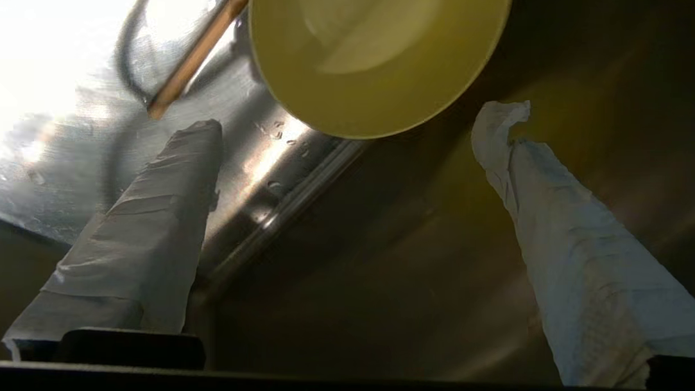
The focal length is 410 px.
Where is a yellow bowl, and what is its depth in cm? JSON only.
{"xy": [379, 31], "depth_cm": 22.4}
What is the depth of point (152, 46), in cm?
21.6
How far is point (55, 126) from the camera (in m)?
0.227
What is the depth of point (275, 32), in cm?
20.2
